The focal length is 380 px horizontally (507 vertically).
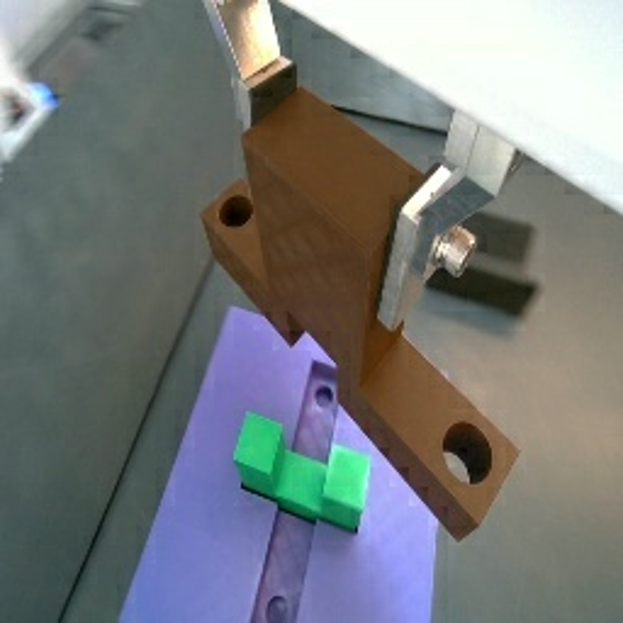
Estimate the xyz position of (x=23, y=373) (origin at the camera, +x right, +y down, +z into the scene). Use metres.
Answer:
(-0.251, 0.040, 0.337)

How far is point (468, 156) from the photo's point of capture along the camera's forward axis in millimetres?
94

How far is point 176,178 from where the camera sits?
1.560 ft

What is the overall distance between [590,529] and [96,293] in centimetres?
51.7

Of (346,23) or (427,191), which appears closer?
(346,23)

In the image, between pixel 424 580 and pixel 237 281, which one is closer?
pixel 237 281

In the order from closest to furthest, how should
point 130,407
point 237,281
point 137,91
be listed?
point 237,281
point 130,407
point 137,91

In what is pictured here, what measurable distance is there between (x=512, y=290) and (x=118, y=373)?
44.2 centimetres

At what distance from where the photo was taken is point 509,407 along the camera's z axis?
413mm

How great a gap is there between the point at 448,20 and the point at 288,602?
1.085 ft

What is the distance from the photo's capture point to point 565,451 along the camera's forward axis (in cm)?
39.2

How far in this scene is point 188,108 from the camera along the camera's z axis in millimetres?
500

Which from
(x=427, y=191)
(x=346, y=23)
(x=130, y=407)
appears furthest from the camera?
(x=130, y=407)

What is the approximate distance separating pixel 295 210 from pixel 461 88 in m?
0.079

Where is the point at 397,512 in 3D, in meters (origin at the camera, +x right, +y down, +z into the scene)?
(0.079, 0.126, 0.321)

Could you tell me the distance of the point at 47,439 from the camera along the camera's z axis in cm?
34.4

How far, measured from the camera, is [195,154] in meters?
0.501

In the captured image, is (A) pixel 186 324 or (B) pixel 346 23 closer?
(B) pixel 346 23

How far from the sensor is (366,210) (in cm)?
12.6

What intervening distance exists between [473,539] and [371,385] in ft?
0.841

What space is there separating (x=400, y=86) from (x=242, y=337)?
0.418 metres

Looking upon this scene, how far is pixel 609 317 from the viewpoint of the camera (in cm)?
45.7

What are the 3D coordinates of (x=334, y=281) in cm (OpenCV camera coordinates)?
(1.2, -0.9, 14.5)
